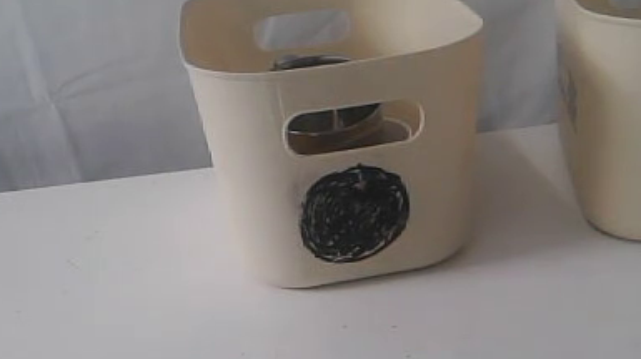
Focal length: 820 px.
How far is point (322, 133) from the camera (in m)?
0.472
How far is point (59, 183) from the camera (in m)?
0.787
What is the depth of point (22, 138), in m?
0.762
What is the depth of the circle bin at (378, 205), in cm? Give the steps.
Real span ≈ 15.7 cm
Opposite edges: (210, 146), (475, 107)
Span in pixels = √((475 − 210)² + (146 − 107)²) = 268 px
Depth = focal length × real span / span in pixels = 820 × 15.7 / 268 = 48.0 cm
